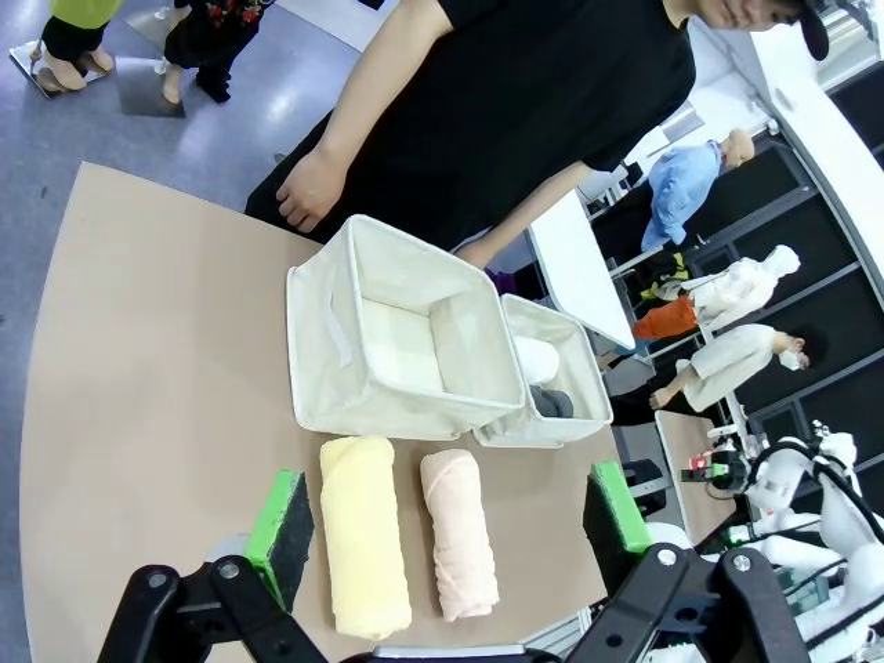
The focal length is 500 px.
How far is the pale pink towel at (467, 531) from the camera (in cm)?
61.3
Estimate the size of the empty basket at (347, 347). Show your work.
True span ≈ 26.0 cm
Edge pixels: (408, 235), (408, 438)
Apparent span = 438 - 235 = 203 px
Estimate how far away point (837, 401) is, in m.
3.367
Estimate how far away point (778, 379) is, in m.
3.801
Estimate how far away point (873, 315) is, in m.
3.197
